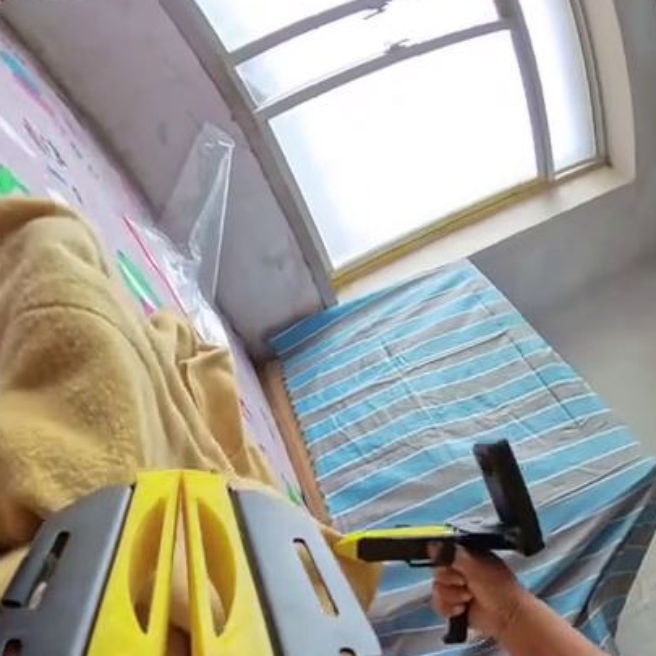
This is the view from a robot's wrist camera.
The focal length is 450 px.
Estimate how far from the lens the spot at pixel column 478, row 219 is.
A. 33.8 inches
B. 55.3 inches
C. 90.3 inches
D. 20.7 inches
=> C. 90.3 inches
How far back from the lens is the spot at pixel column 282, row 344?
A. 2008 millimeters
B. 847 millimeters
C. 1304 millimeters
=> A. 2008 millimeters
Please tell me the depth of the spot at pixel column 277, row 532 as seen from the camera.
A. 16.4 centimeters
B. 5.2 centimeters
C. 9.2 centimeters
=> C. 9.2 centimeters
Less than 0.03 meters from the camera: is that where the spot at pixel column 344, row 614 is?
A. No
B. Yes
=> A. No
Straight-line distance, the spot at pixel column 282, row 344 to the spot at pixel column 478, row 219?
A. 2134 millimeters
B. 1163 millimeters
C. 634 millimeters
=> B. 1163 millimeters
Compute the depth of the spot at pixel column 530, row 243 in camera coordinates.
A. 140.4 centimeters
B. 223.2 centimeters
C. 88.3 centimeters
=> B. 223.2 centimeters
